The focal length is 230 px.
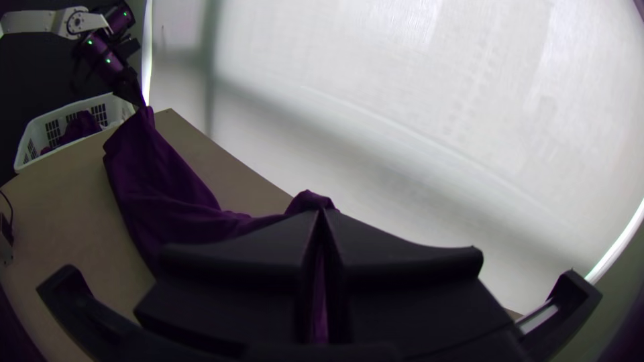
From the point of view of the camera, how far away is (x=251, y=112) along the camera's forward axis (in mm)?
566

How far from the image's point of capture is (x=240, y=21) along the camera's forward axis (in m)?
0.480

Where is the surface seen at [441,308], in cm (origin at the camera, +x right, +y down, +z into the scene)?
(2.2, 2.9, 3.1)

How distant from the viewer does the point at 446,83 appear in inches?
13.02

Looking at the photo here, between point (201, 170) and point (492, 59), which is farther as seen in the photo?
point (201, 170)

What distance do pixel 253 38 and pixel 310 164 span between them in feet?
1.090

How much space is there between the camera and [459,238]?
40.9 cm

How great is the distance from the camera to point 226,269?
3.6 cm

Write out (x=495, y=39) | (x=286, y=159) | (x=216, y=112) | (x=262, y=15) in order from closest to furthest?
(x=495, y=39) < (x=262, y=15) < (x=286, y=159) < (x=216, y=112)

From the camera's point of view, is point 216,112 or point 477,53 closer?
point 477,53

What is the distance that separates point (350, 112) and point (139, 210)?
425mm

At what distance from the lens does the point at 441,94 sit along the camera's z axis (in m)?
0.341

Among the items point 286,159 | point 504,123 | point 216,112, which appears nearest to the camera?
point 504,123

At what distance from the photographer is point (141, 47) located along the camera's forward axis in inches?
29.71

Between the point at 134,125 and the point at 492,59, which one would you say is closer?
the point at 492,59

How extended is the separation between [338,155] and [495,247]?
0.420 m

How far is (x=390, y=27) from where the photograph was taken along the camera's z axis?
0.339 metres

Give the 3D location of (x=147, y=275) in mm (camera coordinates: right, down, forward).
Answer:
(-265, 184, 237)

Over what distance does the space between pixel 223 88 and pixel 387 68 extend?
1.461ft

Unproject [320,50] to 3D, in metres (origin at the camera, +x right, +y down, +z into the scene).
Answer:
(-0.005, -0.201, 0.418)

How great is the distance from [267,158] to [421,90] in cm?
41.2

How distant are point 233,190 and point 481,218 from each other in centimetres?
51.5

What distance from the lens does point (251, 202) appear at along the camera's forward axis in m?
0.438
